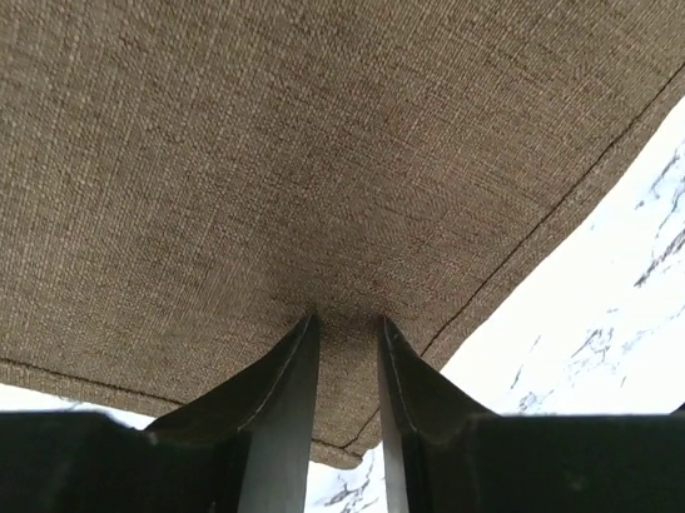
Which of these two is further from the camera: the spot at x=253, y=330, the cloth at x=277, y=123? Tell me briefly.
=> Probably the spot at x=253, y=330.
Which of these two is further from the camera: the spot at x=11, y=287, the spot at x=514, y=91? Tell me briefly.
=> Probably the spot at x=11, y=287.
I'd like the distance from the camera to the spot at x=207, y=255. Tell me briefly.
=> 5.2 in.
how far the spot at x=11, y=287 from the cloth at x=277, y=123
Tell me briefly.
=> Somewhere around 3.4 in.
Along the viewing direction, how far away is the spot at x=612, y=229? Tell me briefly.
=> 5.5 in or so.
For the log: distance between the spot at x=253, y=330 and the spot at x=251, y=343? Tell me briefly.
=> roughly 0.2 in
What depth does the camera see the spot at x=137, y=353 at? Tell me briefly.
=> That's 5.9 in.
